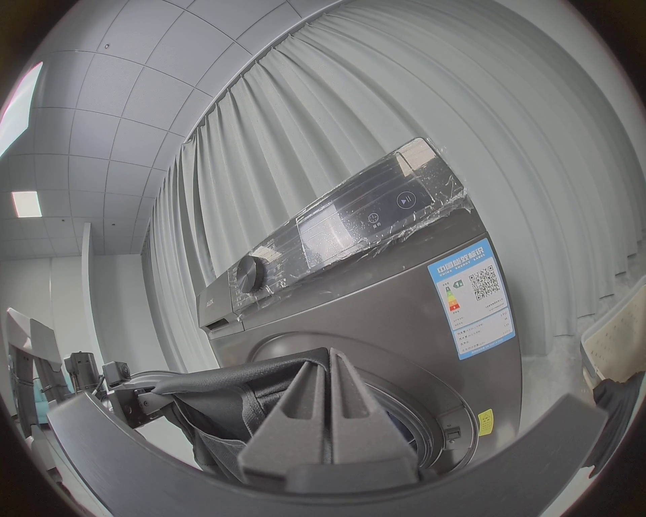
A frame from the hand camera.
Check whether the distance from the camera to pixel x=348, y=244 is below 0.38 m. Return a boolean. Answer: true
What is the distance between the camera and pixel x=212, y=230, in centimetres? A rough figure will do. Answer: 119
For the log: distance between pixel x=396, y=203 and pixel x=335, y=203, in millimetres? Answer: 72
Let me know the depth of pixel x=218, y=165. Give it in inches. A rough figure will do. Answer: 47
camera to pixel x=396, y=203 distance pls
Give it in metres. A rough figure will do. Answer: 0.16
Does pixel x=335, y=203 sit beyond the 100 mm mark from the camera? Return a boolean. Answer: true
